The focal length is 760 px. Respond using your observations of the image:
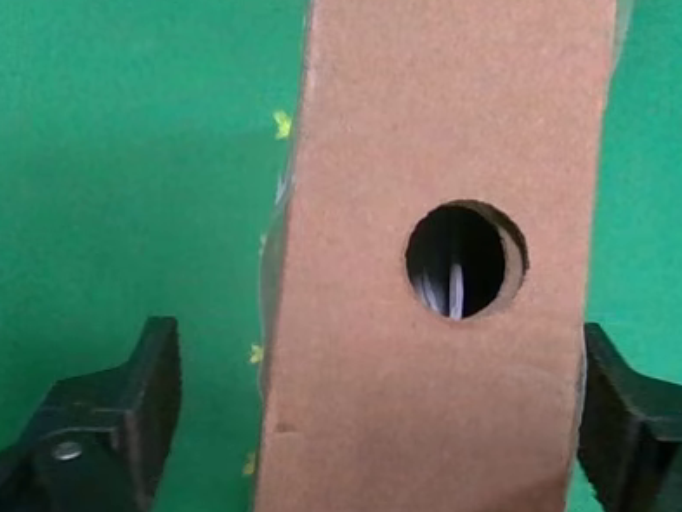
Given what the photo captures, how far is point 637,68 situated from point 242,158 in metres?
0.208

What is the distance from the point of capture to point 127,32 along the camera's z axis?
16.19 inches

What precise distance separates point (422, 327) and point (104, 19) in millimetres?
350

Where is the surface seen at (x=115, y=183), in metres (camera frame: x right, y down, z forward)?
(-0.119, -0.038, 0.402)

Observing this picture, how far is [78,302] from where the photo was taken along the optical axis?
0.394 meters

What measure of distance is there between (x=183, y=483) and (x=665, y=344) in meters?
0.255

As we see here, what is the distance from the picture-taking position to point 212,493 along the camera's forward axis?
37.8 cm

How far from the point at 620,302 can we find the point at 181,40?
0.265 meters

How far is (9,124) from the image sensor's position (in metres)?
0.409

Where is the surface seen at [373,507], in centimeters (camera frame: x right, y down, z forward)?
(0.5, 4.0, 11.9)

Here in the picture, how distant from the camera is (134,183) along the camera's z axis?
40.1 centimetres

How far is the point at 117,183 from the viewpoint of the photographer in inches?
15.81

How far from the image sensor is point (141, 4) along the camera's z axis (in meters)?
0.412

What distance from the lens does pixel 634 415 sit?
0.124 m

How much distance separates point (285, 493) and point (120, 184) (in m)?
0.312

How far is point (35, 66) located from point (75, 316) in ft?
0.449

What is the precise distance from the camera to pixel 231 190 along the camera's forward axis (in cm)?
39.8

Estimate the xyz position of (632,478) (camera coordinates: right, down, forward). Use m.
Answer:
(0.049, 0.038, 0.126)
